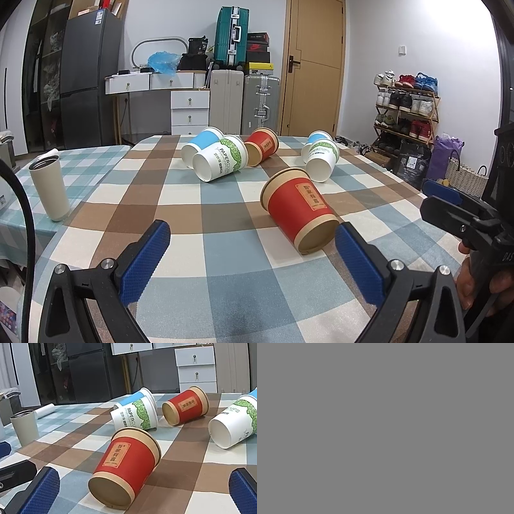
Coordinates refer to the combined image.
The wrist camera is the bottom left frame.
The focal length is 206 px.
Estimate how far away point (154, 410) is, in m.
0.40
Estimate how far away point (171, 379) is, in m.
2.31
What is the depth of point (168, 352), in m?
2.21
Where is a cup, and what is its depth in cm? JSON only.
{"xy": [126, 467], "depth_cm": 21.5}
